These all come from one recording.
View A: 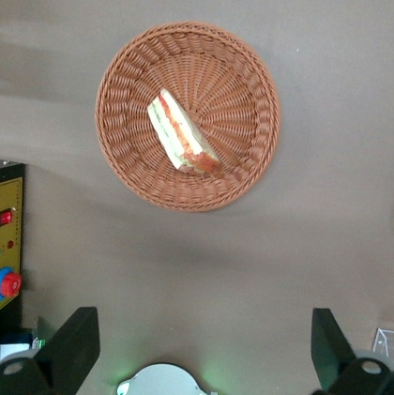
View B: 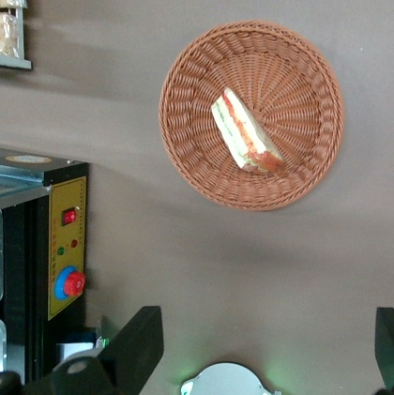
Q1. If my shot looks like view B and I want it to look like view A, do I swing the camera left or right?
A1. right

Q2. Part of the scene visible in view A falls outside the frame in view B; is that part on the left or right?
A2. right

